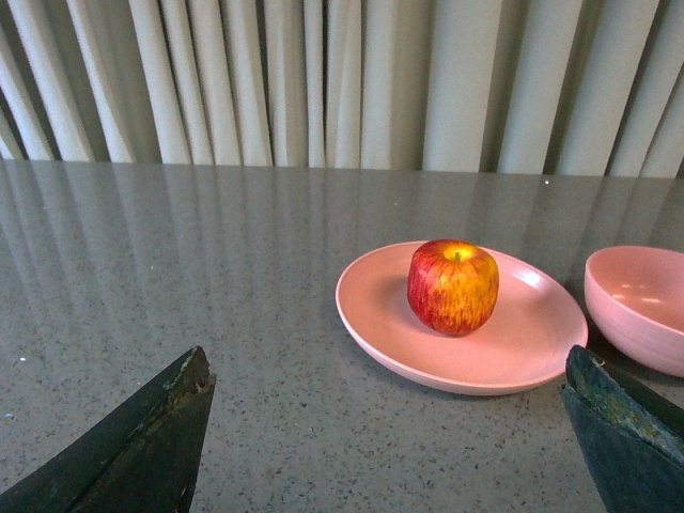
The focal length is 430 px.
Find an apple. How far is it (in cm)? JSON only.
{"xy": [454, 286], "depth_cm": 30.4}
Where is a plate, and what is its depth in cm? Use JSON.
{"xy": [369, 337], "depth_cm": 32.4}
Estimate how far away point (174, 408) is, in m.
0.080
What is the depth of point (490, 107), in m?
0.691
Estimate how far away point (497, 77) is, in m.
0.668
